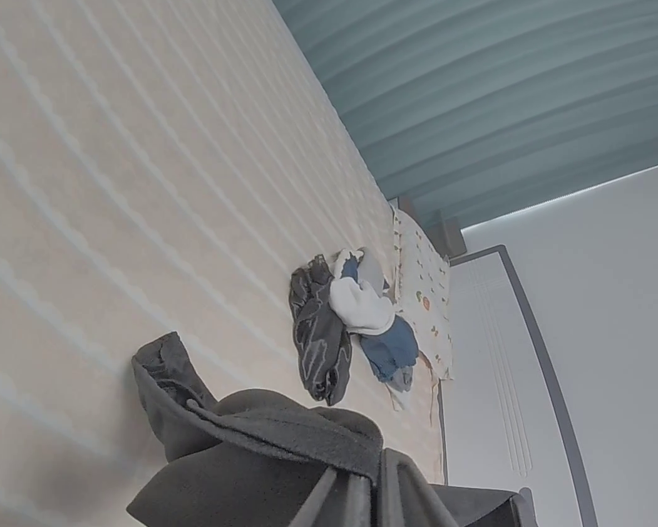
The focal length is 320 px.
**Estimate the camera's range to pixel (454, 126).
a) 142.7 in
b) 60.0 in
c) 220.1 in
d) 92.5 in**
b) 60.0 in

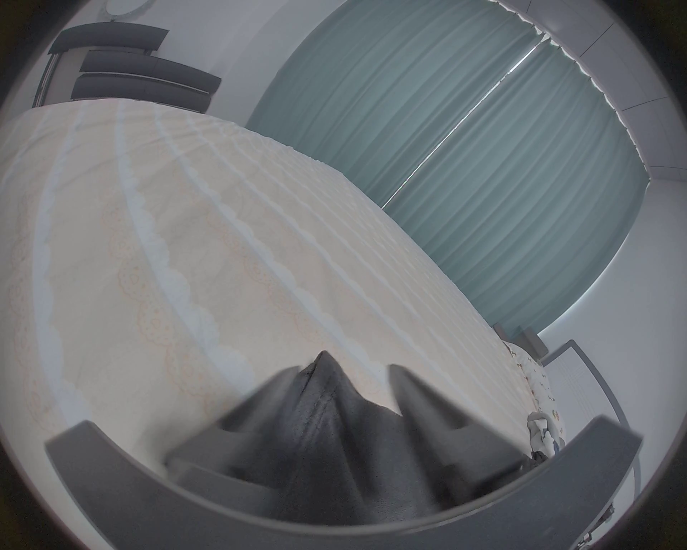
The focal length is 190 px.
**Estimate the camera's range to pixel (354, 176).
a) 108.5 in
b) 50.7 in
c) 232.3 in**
b) 50.7 in

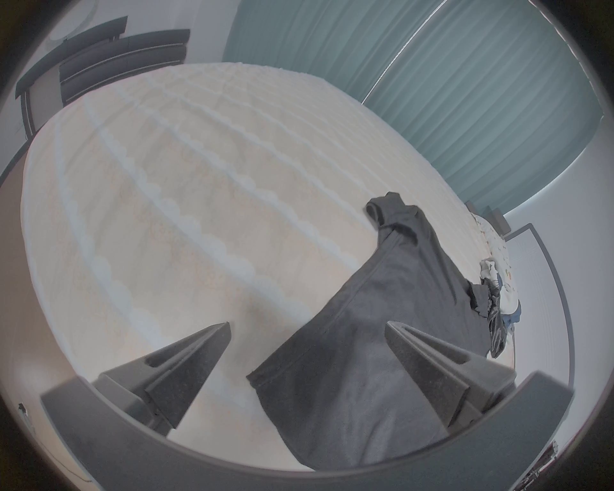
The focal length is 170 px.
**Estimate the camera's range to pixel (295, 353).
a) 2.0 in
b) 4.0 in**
b) 4.0 in

